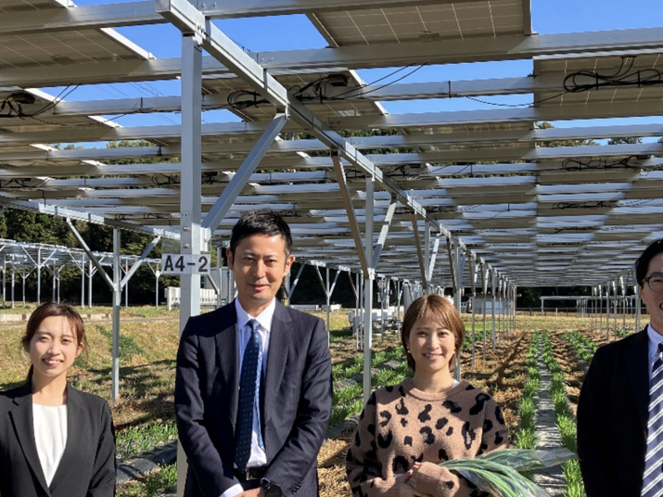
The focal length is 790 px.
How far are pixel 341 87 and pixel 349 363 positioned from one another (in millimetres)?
12576

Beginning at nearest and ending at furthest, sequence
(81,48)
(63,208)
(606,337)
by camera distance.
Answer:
1. (81,48)
2. (63,208)
3. (606,337)

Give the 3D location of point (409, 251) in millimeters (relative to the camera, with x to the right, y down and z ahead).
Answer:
(1986, 92, 20244)

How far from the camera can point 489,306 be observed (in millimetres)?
52242

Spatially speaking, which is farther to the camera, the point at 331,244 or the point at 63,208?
the point at 331,244

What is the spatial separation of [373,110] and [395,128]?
58 cm

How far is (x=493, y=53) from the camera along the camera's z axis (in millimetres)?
4787

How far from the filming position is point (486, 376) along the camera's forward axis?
14.5 metres

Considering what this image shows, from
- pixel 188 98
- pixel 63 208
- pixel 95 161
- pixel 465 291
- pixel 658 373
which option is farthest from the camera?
pixel 465 291

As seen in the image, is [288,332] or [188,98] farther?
[188,98]

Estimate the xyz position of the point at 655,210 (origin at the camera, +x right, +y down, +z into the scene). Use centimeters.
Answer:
(470, -55, 1153)

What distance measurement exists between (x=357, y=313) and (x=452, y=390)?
2196 cm

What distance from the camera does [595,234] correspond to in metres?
15.3

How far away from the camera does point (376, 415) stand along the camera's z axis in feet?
8.09

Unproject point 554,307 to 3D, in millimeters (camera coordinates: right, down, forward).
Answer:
(17500, 4621, 61733)

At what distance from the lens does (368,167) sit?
767 centimetres

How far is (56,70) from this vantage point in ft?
18.1

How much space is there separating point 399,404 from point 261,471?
19.4 inches

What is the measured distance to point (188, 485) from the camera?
2.55 meters

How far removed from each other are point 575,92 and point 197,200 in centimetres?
325

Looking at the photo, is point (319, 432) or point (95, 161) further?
point (95, 161)

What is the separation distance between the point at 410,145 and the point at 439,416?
16.6 feet

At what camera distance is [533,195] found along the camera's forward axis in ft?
33.8
